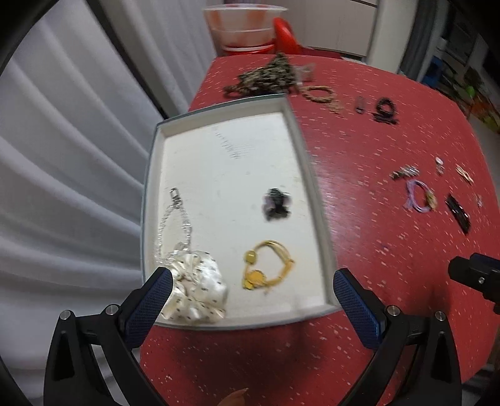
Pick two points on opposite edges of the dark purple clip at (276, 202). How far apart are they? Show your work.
True size ~ 3.7 cm
Edge pixels: (276, 188), (276, 219)
Apparent size = 219 - 188 = 31 px
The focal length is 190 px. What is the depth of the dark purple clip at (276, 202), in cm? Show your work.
Distance from the camera = focal length * true size / apparent size = 190 * 3.7 / 31 = 22.7 cm
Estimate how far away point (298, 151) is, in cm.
23.8
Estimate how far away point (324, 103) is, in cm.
28.1
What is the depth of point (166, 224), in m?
0.240
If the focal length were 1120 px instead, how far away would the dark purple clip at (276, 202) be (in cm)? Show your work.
Distance from the camera = focal length * true size / apparent size = 1120 * 3.7 / 31 = 133.7 cm
